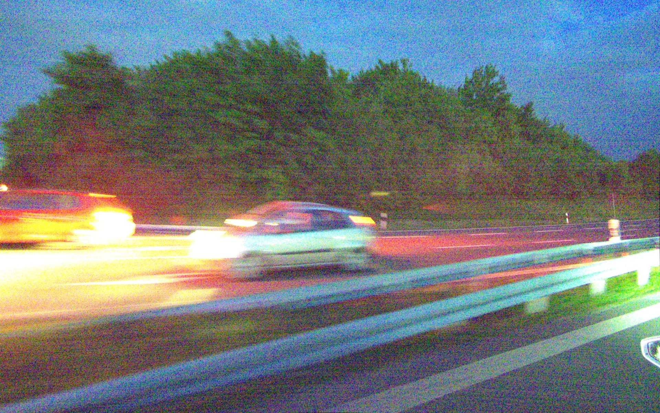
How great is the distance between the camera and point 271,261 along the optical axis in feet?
21.8

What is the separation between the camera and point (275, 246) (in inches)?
260

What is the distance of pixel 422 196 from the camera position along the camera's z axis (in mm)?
28565

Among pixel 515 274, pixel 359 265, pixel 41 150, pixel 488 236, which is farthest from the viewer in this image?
pixel 41 150

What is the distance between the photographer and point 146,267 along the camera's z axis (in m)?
7.19

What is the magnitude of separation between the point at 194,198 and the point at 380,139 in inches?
602

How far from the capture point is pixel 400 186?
2681 centimetres

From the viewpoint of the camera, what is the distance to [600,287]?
638 cm

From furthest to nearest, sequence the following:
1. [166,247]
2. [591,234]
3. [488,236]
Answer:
[591,234] → [488,236] → [166,247]

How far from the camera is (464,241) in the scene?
589 inches

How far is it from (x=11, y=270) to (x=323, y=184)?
75.5ft

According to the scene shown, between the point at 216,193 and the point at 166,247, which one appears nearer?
the point at 166,247

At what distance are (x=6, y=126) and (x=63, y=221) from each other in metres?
40.7

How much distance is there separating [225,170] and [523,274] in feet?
60.3

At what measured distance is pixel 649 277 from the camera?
8.46 meters

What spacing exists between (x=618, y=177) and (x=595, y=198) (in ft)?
27.0

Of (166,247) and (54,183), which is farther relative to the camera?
(54,183)

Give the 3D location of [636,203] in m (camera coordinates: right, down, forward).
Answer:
(43.86, -0.80, 48.82)

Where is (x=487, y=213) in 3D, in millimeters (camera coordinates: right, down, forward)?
(14177, 433, 30977)

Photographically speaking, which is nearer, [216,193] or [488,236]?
[488,236]

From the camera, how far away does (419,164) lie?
90.9 feet

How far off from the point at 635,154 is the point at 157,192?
253 ft

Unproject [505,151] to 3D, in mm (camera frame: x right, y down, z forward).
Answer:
(19419, -6174, 38035)
